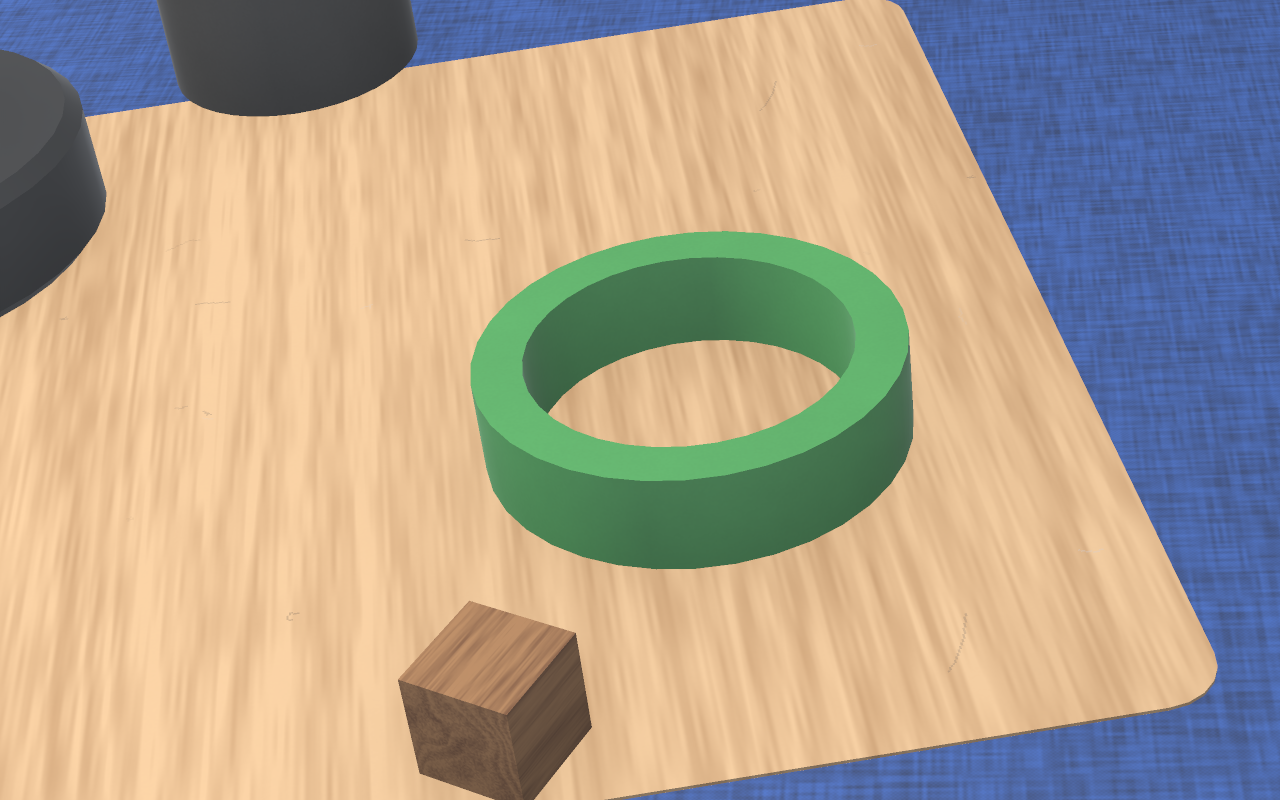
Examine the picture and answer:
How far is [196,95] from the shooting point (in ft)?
2.304

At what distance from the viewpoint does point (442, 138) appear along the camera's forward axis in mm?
670

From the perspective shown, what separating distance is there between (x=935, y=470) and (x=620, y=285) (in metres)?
0.092

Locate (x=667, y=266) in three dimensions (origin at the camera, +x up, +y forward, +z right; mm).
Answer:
(32, 556, 7)

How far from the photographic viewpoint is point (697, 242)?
56.0 centimetres

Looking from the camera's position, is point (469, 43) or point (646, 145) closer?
point (646, 145)

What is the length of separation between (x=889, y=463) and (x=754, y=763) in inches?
3.58

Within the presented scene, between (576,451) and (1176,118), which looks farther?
(1176,118)

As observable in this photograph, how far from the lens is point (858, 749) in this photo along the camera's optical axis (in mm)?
447

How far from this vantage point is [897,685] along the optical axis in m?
0.460

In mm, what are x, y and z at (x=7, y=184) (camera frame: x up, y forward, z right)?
(56, 604, -165)

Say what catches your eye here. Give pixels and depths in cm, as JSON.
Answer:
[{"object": "cube", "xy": [496, 703], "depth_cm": 43.2}]

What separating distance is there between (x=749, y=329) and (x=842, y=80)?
0.444 feet

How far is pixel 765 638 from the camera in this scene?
47.6 cm

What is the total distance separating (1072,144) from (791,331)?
0.393 ft

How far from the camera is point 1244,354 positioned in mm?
540

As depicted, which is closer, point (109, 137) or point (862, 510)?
point (862, 510)

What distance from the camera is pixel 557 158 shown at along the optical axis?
2.140ft
